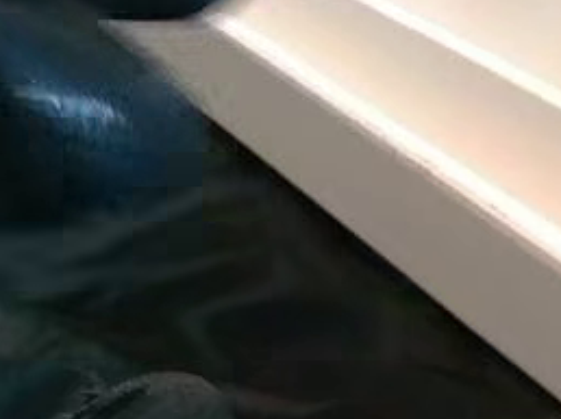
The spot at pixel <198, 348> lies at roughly 7.0 inches from the camera.
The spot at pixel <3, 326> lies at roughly 7.5 inches from the camera.
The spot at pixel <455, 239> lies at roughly 6.3 inches from the camera.
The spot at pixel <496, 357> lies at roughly 6.4 inches from the camera.
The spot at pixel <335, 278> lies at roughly 7.5 inches from the camera.
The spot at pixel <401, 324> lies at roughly 7.0 inches from the camera.
